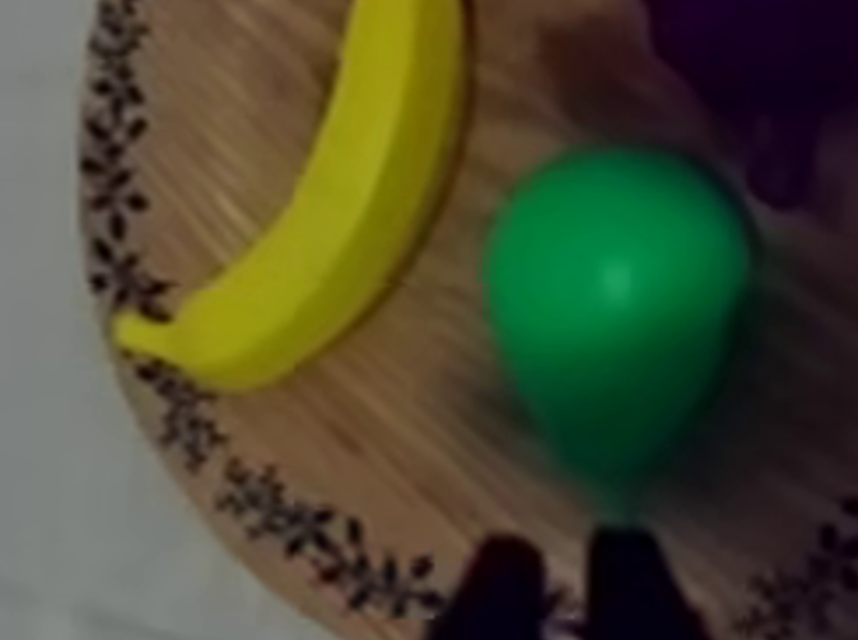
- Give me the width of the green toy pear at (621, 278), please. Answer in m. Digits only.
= 0.060
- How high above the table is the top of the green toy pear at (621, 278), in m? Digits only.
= 0.051
